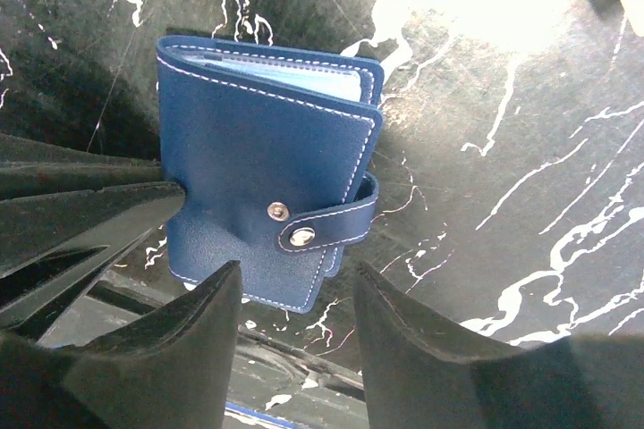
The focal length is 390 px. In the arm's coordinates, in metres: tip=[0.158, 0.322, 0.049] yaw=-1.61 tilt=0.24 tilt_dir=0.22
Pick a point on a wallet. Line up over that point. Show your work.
Wallet: pixel (273, 116)
Spot straight below the gripper: (297, 252)
Gap right in the picture ≈ -0.008 m
Gap up in the picture ≈ 0.055 m
Picture right, in the arm's axes = (cos(yaw), sin(yaw)) = (cos(-1.61), sin(-1.61)) = (-0.039, -0.999)
Picture up, in the arm's axes = (-sin(yaw), cos(yaw)) = (0.999, -0.039)
Move = gap right × picture right + gap up × picture up = -0.008 × (-0.039, -0.999) + 0.055 × (0.999, -0.039) = (0.055, 0.006) m
Goal = tip + move = (0.158, 0.322) + (0.055, 0.006) = (0.213, 0.328) m
Length of the move = √(0.055² + 0.006²) = 0.055 m
Lined up already (within 0.02 m)? 0.055 ≥ 0.02, so no
